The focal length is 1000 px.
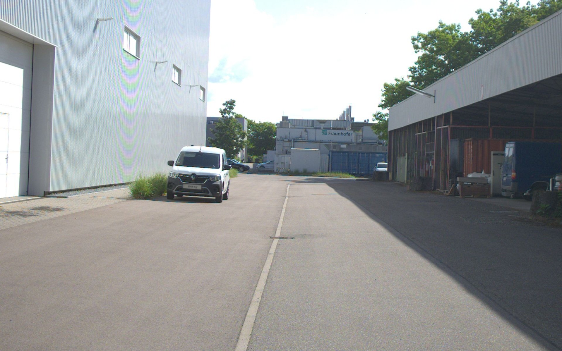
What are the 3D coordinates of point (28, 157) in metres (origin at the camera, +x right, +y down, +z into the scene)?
(-7.09, -0.39, 28.39)

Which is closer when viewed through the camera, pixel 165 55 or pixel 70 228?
pixel 70 228

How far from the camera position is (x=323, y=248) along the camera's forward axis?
58.3 feet

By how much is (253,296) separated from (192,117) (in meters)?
52.4

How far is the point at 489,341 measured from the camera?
28.1 feet

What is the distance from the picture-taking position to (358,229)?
867 inches

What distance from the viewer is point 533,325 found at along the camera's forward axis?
9.43m

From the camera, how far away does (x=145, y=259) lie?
14307 millimetres

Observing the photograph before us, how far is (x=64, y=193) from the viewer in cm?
3043

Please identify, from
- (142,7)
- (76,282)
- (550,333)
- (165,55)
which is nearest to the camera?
(550,333)

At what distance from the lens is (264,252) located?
16742mm

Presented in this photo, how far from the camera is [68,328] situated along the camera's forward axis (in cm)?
855

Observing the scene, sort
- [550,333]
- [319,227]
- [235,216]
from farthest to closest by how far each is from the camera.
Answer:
[235,216] → [319,227] → [550,333]

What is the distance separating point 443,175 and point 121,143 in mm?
19299

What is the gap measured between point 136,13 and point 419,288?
31.5m

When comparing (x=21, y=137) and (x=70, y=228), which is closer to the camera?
(x=70, y=228)

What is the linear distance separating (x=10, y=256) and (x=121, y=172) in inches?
1024

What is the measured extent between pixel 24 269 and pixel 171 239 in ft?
19.2

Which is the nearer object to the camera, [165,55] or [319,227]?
[319,227]

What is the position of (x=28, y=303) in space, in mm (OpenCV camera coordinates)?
(-2402, 1256, 9613)

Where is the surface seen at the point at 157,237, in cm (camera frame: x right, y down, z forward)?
(-220, 118, 1818)

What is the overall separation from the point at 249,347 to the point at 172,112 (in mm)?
45903

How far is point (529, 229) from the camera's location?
73.7ft
